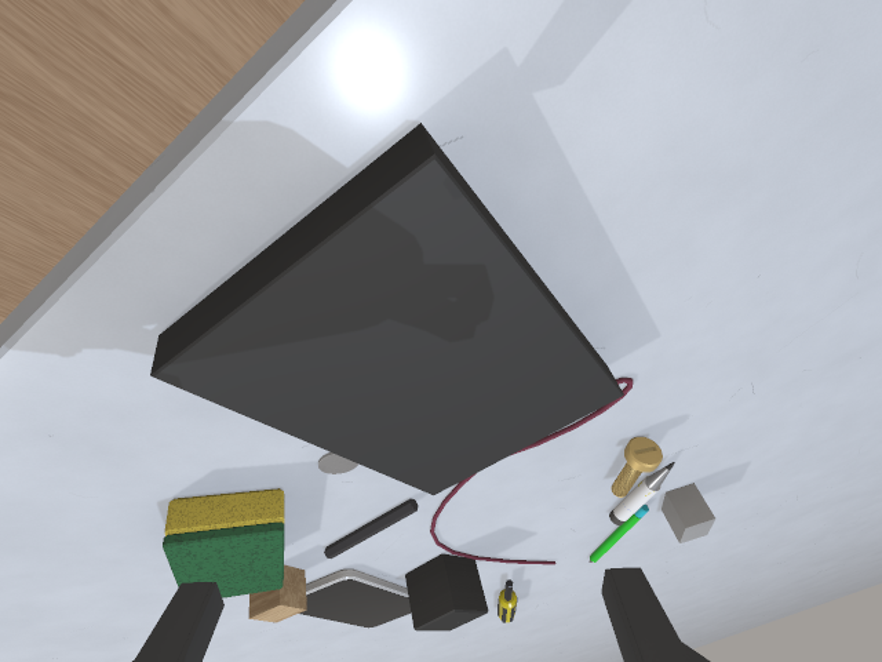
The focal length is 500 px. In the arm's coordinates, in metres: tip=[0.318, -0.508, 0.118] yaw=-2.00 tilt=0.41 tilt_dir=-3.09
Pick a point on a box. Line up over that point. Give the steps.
Box: at (393, 331)
Where the gripper would land: (371, 351)
Offset right in the picture ≈ 0.009 m
Offset up in the picture ≈ 0.009 m
Picture right, in the arm's axes = (cos(yaw), sin(yaw)) = (cos(-2.00), sin(-2.00)) = (-0.416, -0.909)
Picture up, in the arm's axes = (-sin(yaw), cos(yaw)) = (0.909, -0.416)
Move = offset right × picture right + offset up × picture up = 0.009 × (-0.416, -0.909) + 0.009 × (0.909, -0.416) = (0.004, -0.012) m
Goal = tip + move = (0.318, -0.508) + (0.004, -0.012) = (0.322, -0.520) m
Distance to move = √(0.004² + (-0.012)²) = 0.013 m
Already lined up (within 0.02 m)? 0.013 < 0.02, so yes
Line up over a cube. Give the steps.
Cube: at (280, 599)
Where the gripper would land: (371, 351)
Offset right in the picture ≈ -0.094 m
Offset up in the picture ≈ -0.233 m
Picture right, in the arm's axes = (cos(yaw), sin(yaw)) = (cos(-2.00), sin(-2.00)) = (-0.416, -0.909)
Picture up, in the arm's axes = (-sin(yaw), cos(yaw)) = (0.909, -0.416)
Move = offset right × picture right + offset up × picture up = -0.094 × (-0.416, -0.909) + (-0.233) × (0.909, -0.416) = (-0.173, 0.182) m
Goal = tip + move = (0.318, -0.508) + (-0.173, 0.182) = (0.145, -0.326) m
Distance to move = √((-0.173)² + 0.182²) = 0.251 m
Already lined up (within 0.02 m)? 0.251 ≥ 0.02, so no
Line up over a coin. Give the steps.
Coin: at (335, 464)
Where the gripper would land: (371, 351)
Offset right in the picture ≈ -0.031 m
Offset up in the picture ≈ -0.108 m
Picture right, in the arm's axes = (cos(yaw), sin(yaw)) = (cos(-2.00), sin(-2.00)) = (-0.416, -0.909)
Picture up, in the arm's axes = (-sin(yaw), cos(yaw)) = (0.909, -0.416)
Move = offset right × picture right + offset up × picture up = -0.031 × (-0.416, -0.909) + (-0.108) × (0.909, -0.416) = (-0.085, 0.073) m
Goal = tip + move = (0.318, -0.508) + (-0.085, 0.073) = (0.233, -0.435) m
Distance to move = √((-0.085)² + 0.073²) = 0.112 m
Already lined up (within 0.02 m)? 0.112 ≥ 0.02, so no
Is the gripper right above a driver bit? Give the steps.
Driver bit: at (371, 528)
Where the gripper would land: (371, 351)
Offset right in the picture ≈ -0.024 m
Offset up in the picture ≈ -0.196 m
Picture right, in the arm's axes = (cos(yaw), sin(yaw)) = (cos(-2.00), sin(-2.00)) = (-0.416, -0.909)
Picture up, in the arm's axes = (-sin(yaw), cos(yaw)) = (0.909, -0.416)
Move = offset right × picture right + offset up × picture up = -0.024 × (-0.416, -0.909) + (-0.196) × (0.909, -0.416) = (-0.168, 0.103) m
Goal = tip + move = (0.318, -0.508) + (-0.168, 0.103) = (0.150, -0.405) m
Distance to move = √((-0.168)² + 0.103²) = 0.197 m
Lined up (within 0.02 m)? 0.197 ≥ 0.02, so no
